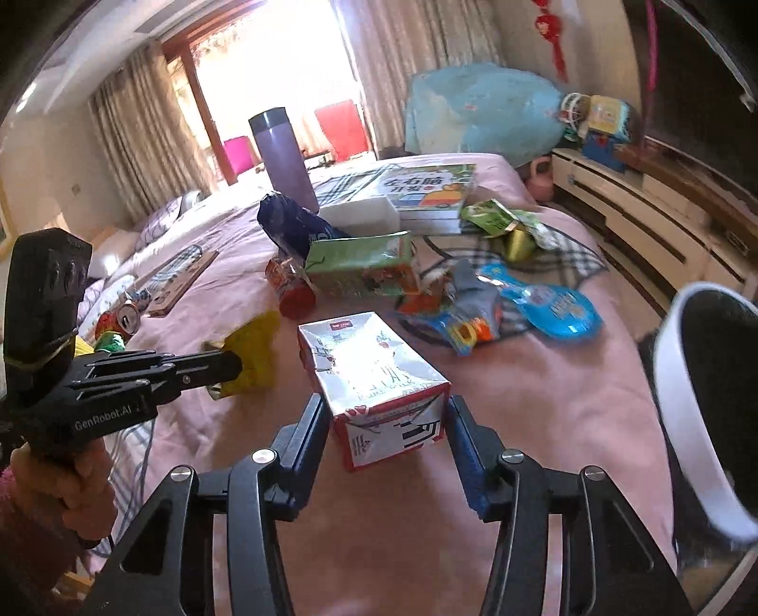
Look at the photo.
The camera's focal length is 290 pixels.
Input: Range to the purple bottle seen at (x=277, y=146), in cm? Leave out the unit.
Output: 36.3
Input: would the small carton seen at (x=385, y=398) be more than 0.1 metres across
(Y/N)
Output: N
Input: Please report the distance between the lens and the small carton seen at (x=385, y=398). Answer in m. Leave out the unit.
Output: 0.106
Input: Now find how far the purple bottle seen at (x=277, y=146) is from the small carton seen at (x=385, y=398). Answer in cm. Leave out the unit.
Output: 42.5
